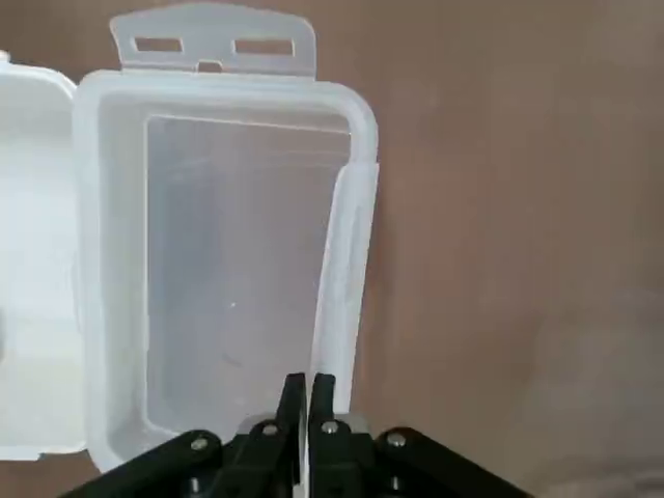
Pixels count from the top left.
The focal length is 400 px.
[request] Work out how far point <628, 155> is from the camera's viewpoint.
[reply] 344 millimetres
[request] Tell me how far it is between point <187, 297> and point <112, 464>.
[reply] 126 millimetres
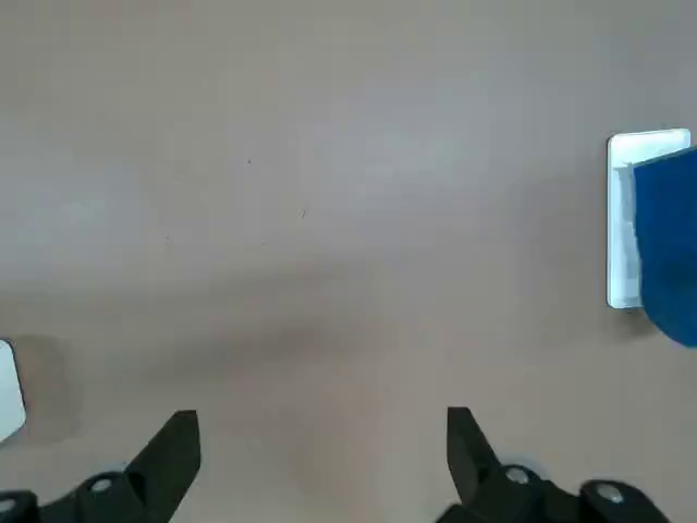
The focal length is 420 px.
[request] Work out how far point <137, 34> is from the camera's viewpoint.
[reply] 548 millimetres
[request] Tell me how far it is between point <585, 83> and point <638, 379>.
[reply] 434 millimetres
